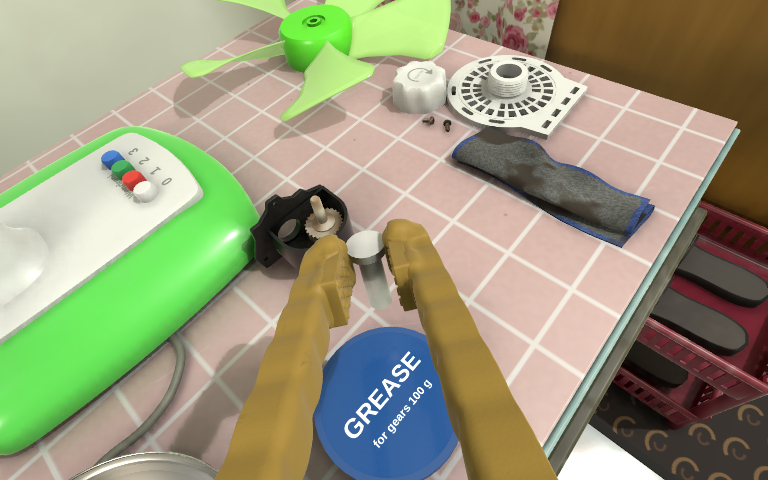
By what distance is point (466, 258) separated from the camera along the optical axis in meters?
0.291

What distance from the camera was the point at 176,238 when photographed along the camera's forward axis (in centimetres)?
28.0

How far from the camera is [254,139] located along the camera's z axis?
15.49 inches

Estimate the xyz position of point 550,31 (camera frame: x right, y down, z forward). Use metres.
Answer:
(0.307, -0.384, 0.747)

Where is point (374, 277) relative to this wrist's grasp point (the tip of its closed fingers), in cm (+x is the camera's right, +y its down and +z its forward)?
(0.2, 0.9, 0.2)

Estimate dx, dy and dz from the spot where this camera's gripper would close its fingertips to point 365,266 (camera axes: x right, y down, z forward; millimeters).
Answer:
(-1, 4, -2)

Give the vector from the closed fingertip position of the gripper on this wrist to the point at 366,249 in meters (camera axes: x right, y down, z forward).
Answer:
(-0.001, -0.003, -0.007)

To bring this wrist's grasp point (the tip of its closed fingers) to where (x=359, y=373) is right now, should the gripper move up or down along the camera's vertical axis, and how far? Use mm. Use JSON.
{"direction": "down", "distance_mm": 63}

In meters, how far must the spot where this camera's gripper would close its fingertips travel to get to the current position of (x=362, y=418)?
0.086

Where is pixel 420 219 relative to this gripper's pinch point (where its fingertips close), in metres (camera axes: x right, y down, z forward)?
(0.035, -0.023, 0.143)

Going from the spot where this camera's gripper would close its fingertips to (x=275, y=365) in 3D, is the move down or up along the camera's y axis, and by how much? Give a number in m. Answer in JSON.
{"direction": "down", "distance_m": 0.024}

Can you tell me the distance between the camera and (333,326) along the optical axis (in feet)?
0.469

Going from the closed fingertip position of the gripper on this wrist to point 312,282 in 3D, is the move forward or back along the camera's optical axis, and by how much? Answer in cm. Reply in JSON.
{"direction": "back", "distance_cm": 3.3}

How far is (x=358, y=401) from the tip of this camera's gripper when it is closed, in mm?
81

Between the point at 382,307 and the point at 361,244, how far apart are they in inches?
1.46

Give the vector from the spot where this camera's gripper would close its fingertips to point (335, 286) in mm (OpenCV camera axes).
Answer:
(-10, 9, -36)

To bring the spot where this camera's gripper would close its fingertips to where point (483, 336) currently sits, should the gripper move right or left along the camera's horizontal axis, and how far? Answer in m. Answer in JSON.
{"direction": "right", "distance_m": 0.070}

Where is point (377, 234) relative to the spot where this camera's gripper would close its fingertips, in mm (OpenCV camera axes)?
(4, -9, -1)
